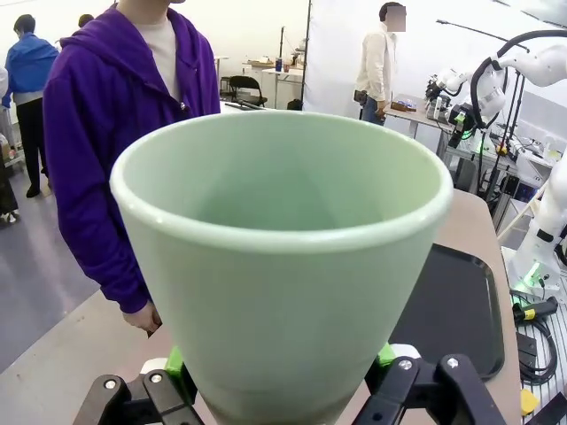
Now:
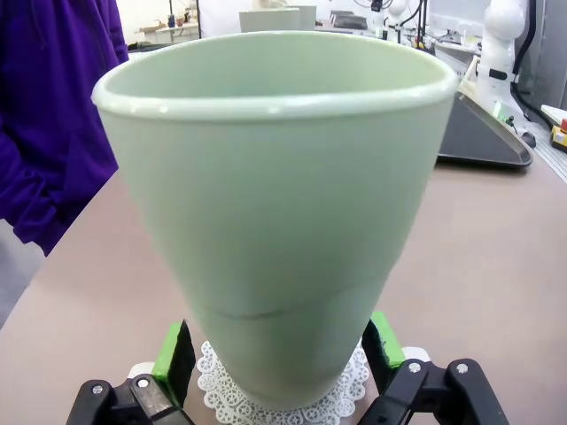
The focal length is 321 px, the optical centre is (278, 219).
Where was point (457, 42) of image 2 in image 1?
[539, 155]
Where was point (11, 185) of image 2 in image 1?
[106, 262]
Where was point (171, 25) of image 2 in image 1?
[278, 68]
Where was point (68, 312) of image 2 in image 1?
hidden
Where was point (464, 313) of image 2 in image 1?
out of view
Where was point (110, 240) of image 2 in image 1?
hidden
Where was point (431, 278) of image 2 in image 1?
out of view
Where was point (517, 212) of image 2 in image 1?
out of view
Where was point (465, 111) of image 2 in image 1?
[482, 294]
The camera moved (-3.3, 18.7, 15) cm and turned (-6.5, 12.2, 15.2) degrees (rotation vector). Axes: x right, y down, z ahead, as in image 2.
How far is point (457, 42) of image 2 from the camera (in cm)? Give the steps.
Same point in image 1: (539, 155)
Lens distortion: too large to triangulate
Depth by eye ≈ 208.7 cm
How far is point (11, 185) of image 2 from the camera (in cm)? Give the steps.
Same point in image 1: (106, 262)
Lens distortion: too large to triangulate
Depth by eye ≈ 37.8 cm
